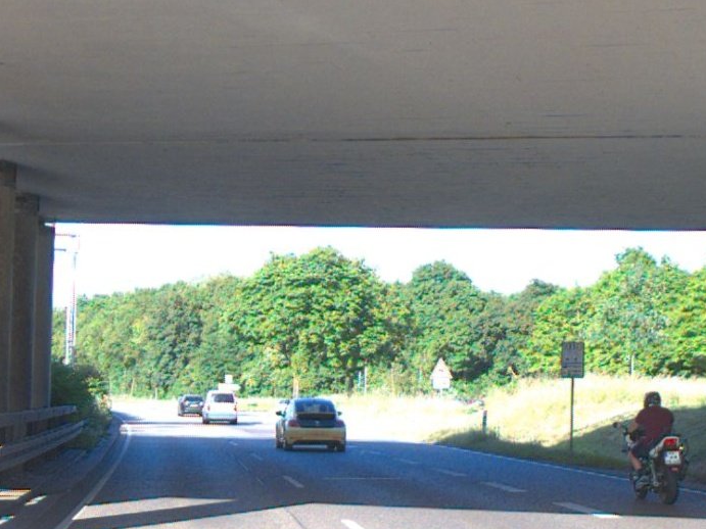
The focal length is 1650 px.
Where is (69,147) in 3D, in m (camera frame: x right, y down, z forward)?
(-4.76, -1.87, 27.72)

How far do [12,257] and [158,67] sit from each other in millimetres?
11029

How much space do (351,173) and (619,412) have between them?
94.8ft

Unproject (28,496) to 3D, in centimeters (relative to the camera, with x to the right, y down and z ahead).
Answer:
(-503, 343, 2515)

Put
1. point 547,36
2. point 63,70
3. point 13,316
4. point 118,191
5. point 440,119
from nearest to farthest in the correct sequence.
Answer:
point 547,36
point 63,70
point 440,119
point 13,316
point 118,191

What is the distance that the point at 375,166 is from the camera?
93.9 feet

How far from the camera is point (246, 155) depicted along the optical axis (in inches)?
1094

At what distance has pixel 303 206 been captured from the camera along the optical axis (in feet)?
115

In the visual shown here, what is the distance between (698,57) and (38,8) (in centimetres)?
723

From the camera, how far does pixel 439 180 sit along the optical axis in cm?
2990

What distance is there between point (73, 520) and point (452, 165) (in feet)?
33.1

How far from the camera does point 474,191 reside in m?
31.3

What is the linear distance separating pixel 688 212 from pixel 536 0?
17943mm

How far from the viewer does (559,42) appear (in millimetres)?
18169

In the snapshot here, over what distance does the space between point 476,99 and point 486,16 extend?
15.5 ft

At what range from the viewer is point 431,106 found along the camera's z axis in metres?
22.4

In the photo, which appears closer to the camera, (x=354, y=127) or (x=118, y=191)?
(x=354, y=127)

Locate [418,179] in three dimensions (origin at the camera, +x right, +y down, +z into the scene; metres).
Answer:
(1.15, -1.44, 29.79)

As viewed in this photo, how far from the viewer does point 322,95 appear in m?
21.9

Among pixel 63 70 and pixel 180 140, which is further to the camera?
pixel 180 140

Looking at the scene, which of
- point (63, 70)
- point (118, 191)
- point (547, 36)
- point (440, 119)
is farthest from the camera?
point (118, 191)

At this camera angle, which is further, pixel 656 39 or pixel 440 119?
pixel 440 119

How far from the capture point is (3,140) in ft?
89.1
